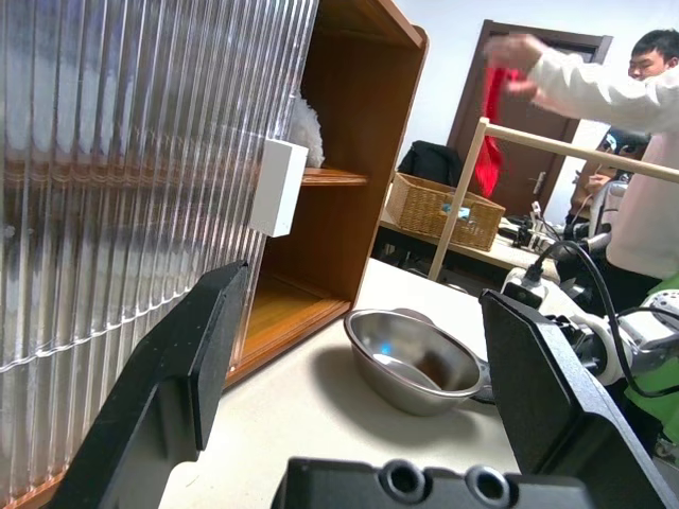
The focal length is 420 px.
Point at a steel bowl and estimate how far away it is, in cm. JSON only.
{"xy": [411, 361], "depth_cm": 45.2}
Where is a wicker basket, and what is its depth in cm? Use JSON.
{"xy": [416, 202], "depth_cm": 114.1}
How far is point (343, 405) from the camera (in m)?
0.365
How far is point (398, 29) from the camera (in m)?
0.384
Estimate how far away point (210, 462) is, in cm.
27.0
